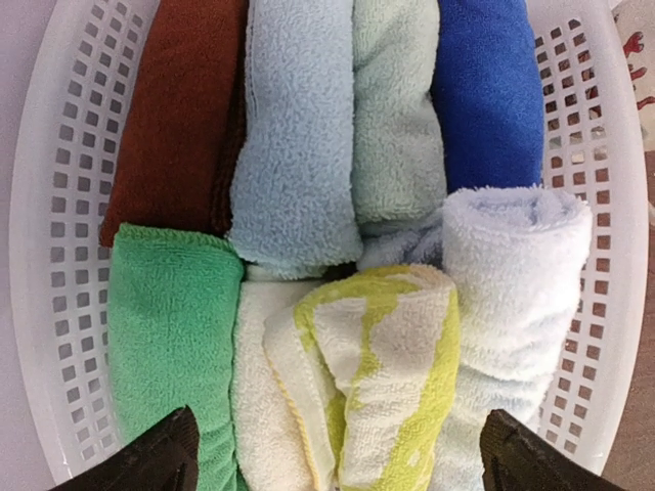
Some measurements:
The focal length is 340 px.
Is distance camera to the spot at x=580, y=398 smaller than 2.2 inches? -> No.
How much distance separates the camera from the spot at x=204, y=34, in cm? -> Roughly 13.1 centimeters.
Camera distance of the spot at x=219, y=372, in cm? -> Roughly 14.2 centimeters.
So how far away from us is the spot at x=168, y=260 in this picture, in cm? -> Roughly 12.7 centimeters.
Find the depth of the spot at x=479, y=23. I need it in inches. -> Roughly 5.2 inches.
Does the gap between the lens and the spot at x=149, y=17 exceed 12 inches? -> No.
